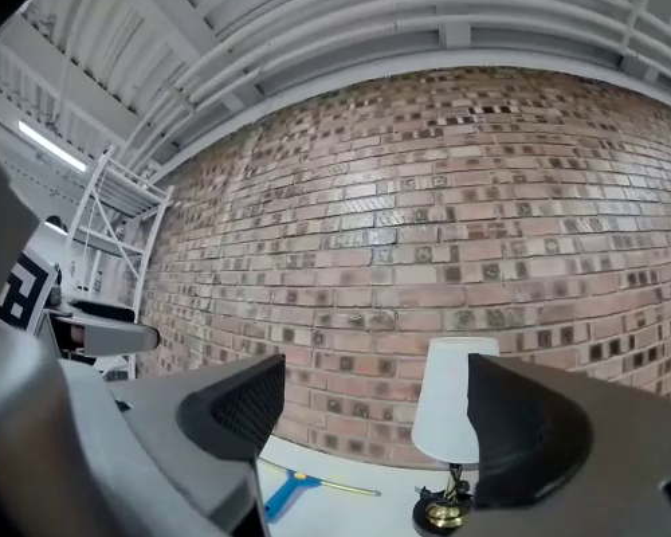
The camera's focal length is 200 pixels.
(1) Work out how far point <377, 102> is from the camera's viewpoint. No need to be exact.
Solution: 0.77 meters
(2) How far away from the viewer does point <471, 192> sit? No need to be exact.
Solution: 0.50 meters
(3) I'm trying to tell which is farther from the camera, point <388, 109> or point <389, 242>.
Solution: point <388, 109>
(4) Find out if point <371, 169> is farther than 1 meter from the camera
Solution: no
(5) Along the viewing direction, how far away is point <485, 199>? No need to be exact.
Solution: 0.48 meters
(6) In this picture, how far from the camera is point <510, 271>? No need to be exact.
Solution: 0.41 meters
